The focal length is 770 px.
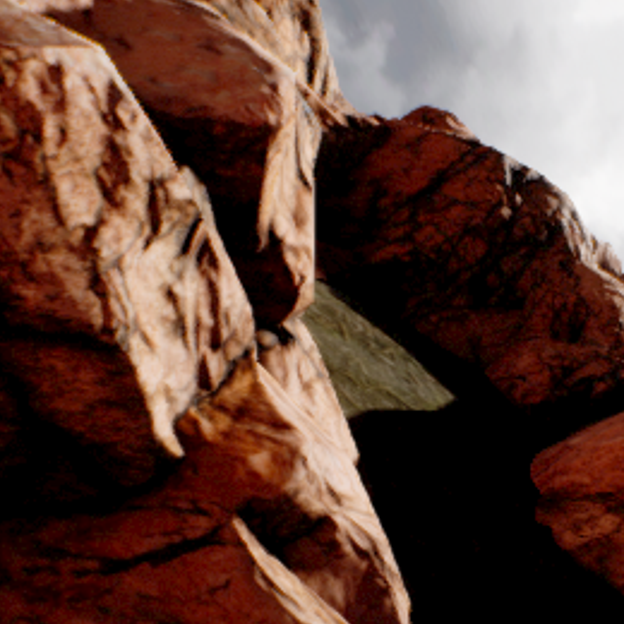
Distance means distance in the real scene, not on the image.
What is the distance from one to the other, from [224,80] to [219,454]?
606 centimetres

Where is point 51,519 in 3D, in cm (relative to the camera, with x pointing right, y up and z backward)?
(-321, -272, -1052)

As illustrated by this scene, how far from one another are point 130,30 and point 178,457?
7.52 m

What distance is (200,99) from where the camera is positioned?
1304cm

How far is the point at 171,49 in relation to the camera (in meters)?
14.1

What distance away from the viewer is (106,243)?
1053 centimetres

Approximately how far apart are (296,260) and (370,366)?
9928 millimetres

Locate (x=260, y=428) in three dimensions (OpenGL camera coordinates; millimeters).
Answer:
(-711, -1857, -12241)

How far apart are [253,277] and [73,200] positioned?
5193 millimetres

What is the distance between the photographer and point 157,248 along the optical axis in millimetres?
11321

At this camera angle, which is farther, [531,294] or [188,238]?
[531,294]

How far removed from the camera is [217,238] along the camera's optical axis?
524 inches

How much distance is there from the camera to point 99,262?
34.2 feet

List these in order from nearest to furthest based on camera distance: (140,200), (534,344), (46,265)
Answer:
(46,265), (140,200), (534,344)

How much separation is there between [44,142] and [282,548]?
601 centimetres

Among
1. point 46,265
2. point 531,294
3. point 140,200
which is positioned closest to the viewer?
point 46,265

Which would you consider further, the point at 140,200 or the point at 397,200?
the point at 397,200

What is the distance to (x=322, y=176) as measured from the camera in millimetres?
37635

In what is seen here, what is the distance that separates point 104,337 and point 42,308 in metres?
0.76

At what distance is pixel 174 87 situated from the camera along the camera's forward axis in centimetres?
1308

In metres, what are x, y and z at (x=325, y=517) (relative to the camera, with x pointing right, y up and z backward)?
(0.25, -3.16, -11.67)

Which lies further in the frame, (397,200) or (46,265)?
(397,200)

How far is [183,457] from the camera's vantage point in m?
11.0
